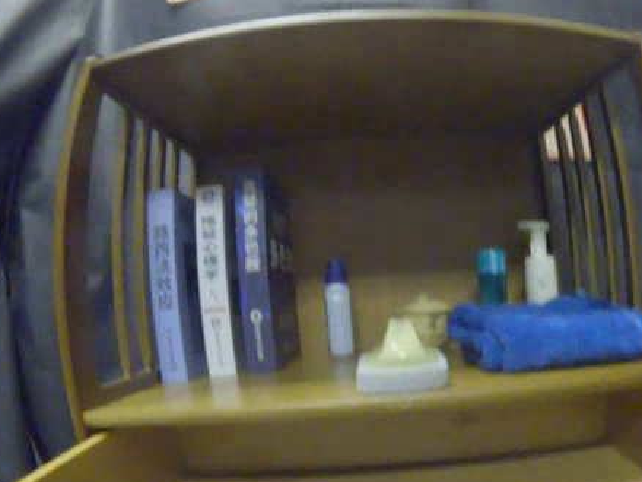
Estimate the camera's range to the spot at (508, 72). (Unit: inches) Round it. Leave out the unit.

20

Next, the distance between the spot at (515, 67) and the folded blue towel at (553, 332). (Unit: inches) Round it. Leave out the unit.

14

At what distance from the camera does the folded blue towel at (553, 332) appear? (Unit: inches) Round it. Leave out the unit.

15

